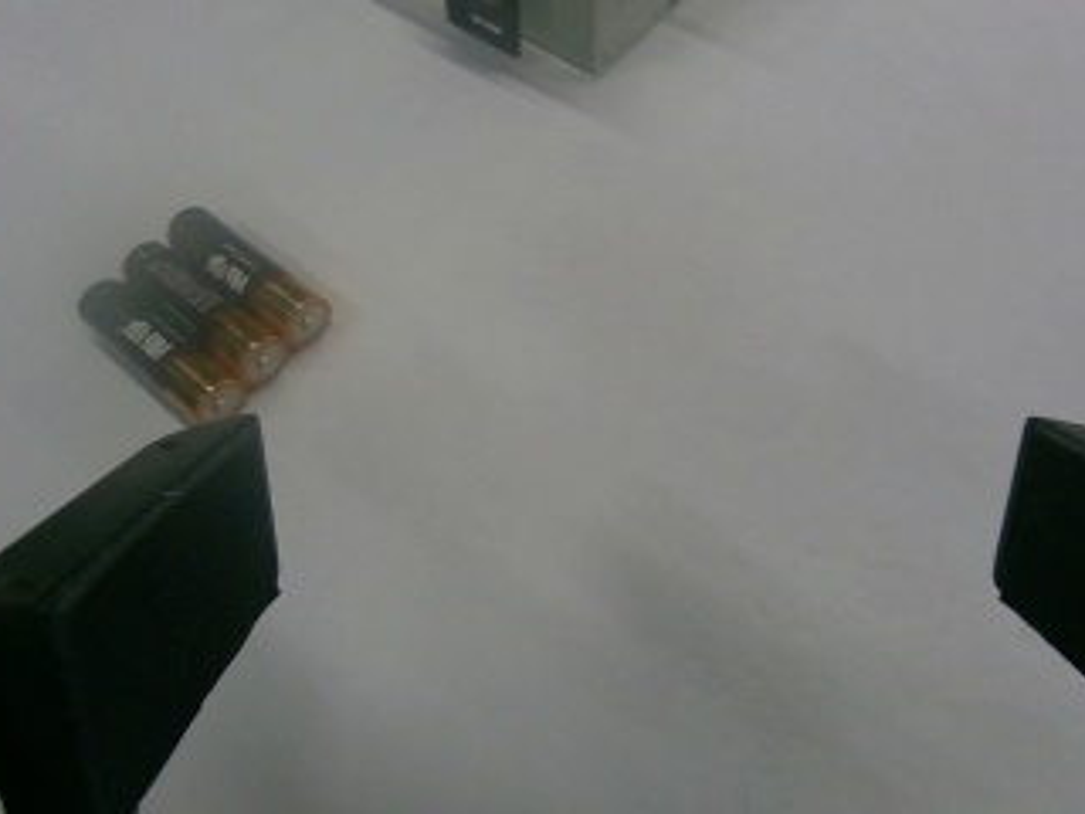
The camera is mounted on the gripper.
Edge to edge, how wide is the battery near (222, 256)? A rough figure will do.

14 millimetres

